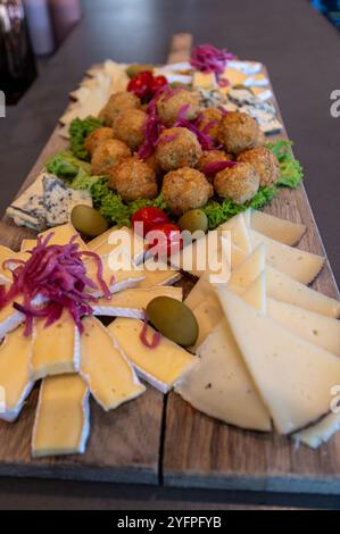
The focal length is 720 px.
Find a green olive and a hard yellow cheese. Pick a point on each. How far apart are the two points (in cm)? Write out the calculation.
Green olive: at (173, 320), depth ≈ 38.9 cm
Hard yellow cheese: at (106, 367), depth ≈ 37.4 cm
Gap in the image plane ≈ 4.2 cm
Depth gap = 38.9 - 37.4 = 1.5 cm
Total distance = √(gap in the image plane² + depth gap²) = √(4.2² + 1.5²) = 4.5 cm
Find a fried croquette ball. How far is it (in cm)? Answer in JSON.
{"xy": [185, 190], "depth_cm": 47.1}
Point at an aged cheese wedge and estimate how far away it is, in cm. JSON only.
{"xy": [224, 383], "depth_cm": 36.9}
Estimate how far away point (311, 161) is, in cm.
60.4
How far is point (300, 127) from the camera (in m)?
0.663
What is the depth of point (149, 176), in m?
0.499
